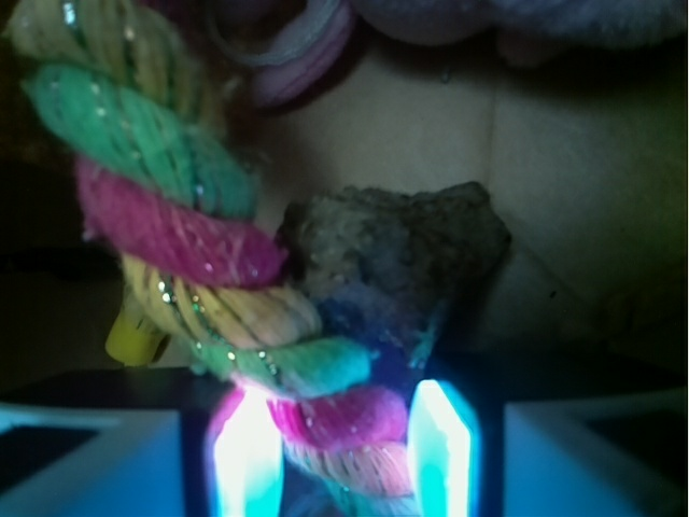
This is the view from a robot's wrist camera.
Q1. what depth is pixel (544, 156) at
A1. 5.5 centimeters

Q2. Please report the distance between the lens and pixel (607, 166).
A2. 5.1 centimeters

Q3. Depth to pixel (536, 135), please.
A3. 5.6 centimeters

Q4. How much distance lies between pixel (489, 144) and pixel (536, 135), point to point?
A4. 0.7 centimeters

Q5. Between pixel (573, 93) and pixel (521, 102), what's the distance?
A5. 0.8 centimeters

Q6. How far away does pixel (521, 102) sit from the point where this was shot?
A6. 5.7 centimeters

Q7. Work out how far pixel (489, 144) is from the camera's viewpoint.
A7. 5.9 centimeters

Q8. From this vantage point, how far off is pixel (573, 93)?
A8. 5.4 centimeters

